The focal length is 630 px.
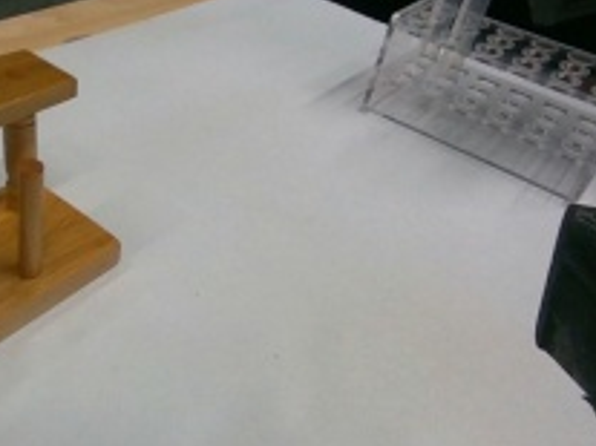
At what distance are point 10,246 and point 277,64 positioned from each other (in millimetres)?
306

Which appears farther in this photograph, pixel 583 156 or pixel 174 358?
pixel 583 156

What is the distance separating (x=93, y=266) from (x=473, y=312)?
188mm

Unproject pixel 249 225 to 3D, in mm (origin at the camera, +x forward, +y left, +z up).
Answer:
(339, 27, -1)

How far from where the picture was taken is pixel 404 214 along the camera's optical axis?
0.38 m

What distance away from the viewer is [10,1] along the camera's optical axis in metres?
1.92

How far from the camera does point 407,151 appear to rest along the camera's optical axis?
0.44 metres

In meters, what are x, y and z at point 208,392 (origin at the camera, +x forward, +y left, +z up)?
(0.251, 0.036, -0.068)

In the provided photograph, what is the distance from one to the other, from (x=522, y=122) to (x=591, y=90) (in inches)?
1.68

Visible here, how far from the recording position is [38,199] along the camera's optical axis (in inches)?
8.99

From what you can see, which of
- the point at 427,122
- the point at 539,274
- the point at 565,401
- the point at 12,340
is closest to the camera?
the point at 12,340

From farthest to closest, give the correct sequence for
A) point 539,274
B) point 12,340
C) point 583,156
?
point 583,156, point 539,274, point 12,340

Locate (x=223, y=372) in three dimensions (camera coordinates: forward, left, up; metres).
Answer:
(0.260, 0.032, -0.062)

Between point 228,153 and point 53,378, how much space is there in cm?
19.4

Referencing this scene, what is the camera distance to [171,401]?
0.24 meters

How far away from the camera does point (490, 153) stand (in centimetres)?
46.0

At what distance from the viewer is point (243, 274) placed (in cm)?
30.9

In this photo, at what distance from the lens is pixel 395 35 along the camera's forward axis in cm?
43.9

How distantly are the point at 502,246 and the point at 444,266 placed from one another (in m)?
0.05

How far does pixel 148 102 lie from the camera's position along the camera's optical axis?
41.7 cm

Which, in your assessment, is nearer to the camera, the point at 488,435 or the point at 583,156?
the point at 488,435

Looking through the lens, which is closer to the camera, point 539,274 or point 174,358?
point 174,358

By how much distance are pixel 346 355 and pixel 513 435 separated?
7.2 cm
